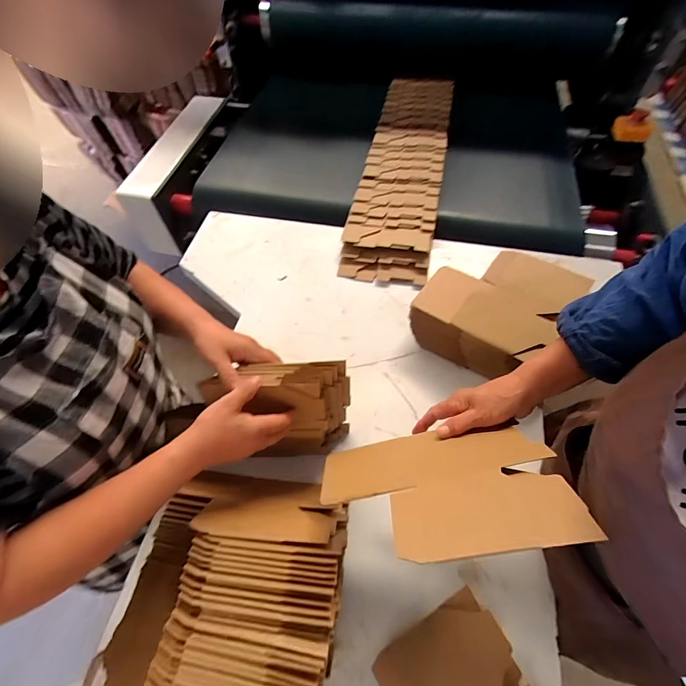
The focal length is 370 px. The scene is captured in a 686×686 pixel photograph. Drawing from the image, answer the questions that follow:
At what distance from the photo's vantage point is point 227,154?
1.154 metres

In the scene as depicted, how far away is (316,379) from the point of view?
1.601 ft

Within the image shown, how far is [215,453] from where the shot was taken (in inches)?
16.45

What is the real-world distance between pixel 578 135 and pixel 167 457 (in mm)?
1454

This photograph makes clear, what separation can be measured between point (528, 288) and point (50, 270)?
697 mm

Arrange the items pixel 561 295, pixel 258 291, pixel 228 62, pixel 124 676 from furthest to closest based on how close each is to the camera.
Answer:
pixel 228 62
pixel 258 291
pixel 561 295
pixel 124 676

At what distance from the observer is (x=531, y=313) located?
0.625 meters

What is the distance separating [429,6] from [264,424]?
1.388 meters

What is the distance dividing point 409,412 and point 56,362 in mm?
517

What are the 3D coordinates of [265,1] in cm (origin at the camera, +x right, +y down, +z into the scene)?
(-25.5, -113.0, 121.0)

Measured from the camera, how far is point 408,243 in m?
0.843

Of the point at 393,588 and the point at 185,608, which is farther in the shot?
the point at 393,588

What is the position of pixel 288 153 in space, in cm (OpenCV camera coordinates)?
(-17.5, -61.0, 117.7)

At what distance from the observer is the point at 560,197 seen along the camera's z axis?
1.071m

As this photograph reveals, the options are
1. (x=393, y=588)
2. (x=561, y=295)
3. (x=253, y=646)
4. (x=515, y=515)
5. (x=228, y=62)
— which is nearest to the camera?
(x=515, y=515)

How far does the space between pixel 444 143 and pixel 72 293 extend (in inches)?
40.86

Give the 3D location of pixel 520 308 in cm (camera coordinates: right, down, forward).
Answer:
(30.8, -6.0, 63.5)

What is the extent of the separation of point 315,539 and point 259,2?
5.316 ft

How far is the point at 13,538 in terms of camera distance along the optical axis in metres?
0.324

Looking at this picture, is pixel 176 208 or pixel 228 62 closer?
pixel 176 208

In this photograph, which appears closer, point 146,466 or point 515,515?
point 515,515

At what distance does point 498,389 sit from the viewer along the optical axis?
0.455 meters

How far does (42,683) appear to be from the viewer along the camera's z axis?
1280mm
